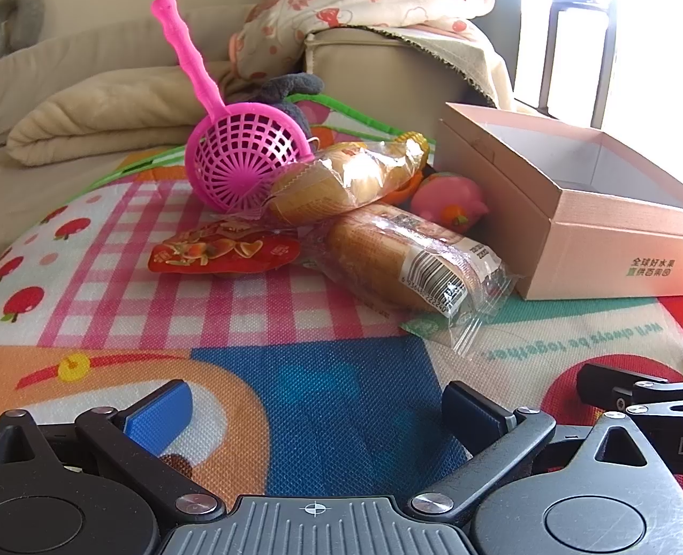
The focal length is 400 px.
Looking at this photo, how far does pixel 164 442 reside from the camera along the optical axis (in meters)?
0.11

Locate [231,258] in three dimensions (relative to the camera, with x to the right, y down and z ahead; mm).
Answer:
(-55, -10, 196)

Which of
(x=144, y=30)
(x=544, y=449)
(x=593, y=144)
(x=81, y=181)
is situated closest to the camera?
(x=544, y=449)

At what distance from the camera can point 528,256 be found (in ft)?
0.68

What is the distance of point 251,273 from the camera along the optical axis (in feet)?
0.73

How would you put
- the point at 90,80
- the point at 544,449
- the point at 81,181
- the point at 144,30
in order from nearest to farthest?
1. the point at 544,449
2. the point at 81,181
3. the point at 90,80
4. the point at 144,30

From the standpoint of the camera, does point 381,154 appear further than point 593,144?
No

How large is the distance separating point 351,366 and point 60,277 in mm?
184

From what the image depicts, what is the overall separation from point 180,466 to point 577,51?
3.37 meters

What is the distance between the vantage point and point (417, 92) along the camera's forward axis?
43.4 centimetres

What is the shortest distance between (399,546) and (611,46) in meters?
3.02

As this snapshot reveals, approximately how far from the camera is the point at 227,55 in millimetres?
877

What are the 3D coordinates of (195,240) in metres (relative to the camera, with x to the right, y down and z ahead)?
(-0.081, -0.021, 0.212)

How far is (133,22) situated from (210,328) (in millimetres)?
1062

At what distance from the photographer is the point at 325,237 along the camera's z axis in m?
0.20

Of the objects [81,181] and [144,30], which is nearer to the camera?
[81,181]

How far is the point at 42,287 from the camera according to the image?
19.4 centimetres

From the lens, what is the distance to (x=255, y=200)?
0.699 feet

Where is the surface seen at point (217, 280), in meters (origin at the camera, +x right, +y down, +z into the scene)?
(-0.069, 0.001, 0.215)

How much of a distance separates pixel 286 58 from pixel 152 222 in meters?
0.35

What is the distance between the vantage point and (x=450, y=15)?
46.5 centimetres

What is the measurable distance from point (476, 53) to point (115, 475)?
482mm
